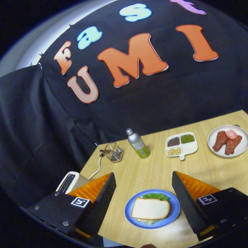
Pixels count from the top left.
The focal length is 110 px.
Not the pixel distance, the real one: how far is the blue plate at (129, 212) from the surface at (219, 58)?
0.884 m
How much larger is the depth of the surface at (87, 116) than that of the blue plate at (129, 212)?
0.756 m
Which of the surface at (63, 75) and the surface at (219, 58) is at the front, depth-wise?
The surface at (219, 58)
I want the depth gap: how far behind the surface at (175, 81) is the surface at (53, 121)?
0.524 m
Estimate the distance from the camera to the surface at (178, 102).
0.573 m
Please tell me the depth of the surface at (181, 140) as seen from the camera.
0.537 m
